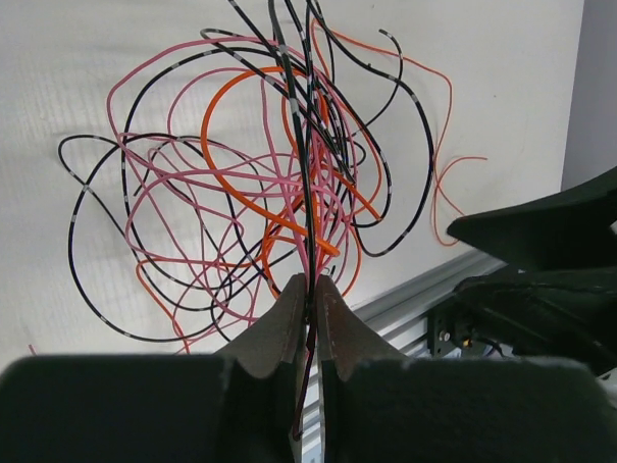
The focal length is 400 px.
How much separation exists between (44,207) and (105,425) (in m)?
0.226

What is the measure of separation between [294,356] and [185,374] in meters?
0.047

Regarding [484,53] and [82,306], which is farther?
[484,53]

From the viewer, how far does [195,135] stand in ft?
0.838

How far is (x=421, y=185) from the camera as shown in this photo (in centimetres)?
40.7

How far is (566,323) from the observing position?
0.199 meters

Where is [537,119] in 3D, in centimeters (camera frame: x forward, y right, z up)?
(54.4, 31.4, 15.3)

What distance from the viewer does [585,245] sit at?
24.1cm

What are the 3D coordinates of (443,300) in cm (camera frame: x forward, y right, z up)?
(47.8, 16.0, -8.3)

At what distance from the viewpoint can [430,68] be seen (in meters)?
0.381

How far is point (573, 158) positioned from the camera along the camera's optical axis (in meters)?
0.670

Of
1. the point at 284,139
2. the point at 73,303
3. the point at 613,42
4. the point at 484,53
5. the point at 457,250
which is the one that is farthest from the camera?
the point at 613,42

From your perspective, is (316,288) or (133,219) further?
(133,219)

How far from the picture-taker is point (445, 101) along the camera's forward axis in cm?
40.4

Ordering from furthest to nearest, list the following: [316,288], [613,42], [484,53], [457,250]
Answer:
1. [613,42]
2. [457,250]
3. [484,53]
4. [316,288]

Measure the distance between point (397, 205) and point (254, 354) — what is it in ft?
1.085

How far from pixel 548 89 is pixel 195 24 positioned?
1.652 feet

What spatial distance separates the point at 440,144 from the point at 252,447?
0.408 metres

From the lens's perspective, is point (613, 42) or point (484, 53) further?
point (613, 42)

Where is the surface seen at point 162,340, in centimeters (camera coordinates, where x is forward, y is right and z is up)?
(26.9, -10.1, -7.4)

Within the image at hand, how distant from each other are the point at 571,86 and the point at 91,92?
646 millimetres

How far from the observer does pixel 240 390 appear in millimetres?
40

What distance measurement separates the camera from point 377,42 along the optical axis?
334 mm
